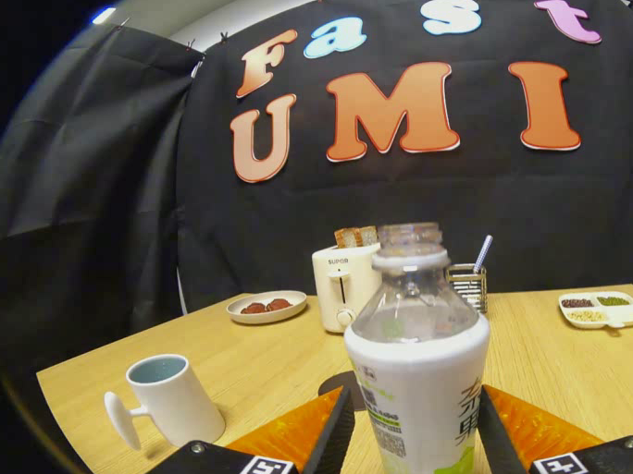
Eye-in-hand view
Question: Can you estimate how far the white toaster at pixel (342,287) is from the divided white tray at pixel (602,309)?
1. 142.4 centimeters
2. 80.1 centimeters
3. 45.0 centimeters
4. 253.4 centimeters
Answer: 3

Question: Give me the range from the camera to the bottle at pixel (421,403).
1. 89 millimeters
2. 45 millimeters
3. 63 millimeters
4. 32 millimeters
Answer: 1

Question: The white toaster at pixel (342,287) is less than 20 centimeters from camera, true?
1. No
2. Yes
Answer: 1

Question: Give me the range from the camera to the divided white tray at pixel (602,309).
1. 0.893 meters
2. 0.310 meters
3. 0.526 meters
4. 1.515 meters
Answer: 2

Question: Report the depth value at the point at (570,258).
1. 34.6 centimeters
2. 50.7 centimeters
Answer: 2

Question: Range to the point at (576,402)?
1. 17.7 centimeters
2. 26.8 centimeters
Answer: 1

